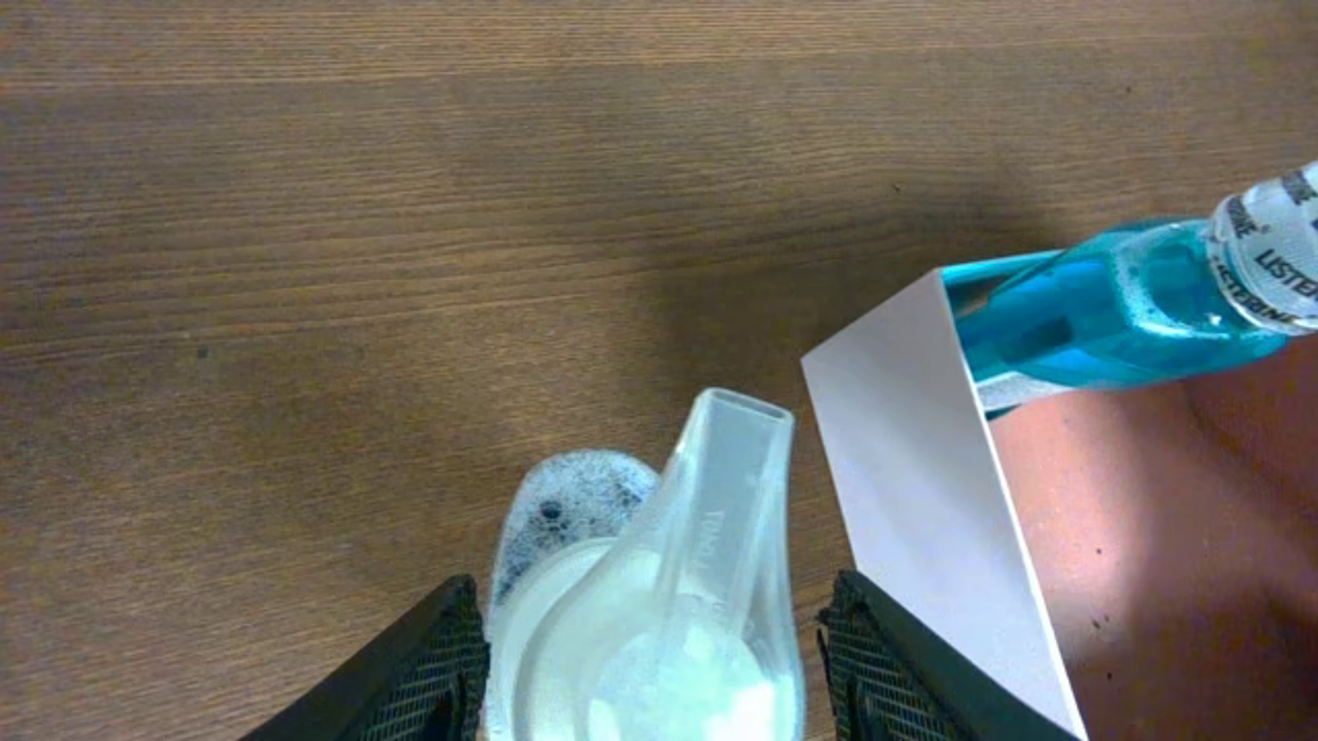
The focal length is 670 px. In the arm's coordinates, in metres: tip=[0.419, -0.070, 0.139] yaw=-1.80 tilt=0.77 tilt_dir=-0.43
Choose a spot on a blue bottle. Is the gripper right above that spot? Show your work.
Blue bottle: pixel (1168, 301)
Spot straight below the gripper: (576, 587)
Error right in the picture ≈ 0.117 m
Error up in the picture ≈ 0.062 m
Picture right, in the arm's axes = (cos(yaw), sin(yaw)) = (cos(-1.80), sin(-1.80)) = (-0.227, -0.974)
Picture up, in the arm's axes = (-sin(yaw), cos(yaw)) = (0.974, -0.227)
Move = error right · picture right + error up · picture up = 0.117 · (-0.227, -0.974) + 0.062 · (0.974, -0.227) = (0.034, -0.128) m
Goal = tip + move = (0.419, -0.070) + (0.034, -0.128) = (0.453, -0.198) m
Distance to move = √(0.034² + (-0.128)²) = 0.132 m
Lined up (within 0.02 m)? 0.132 ≥ 0.02, so no
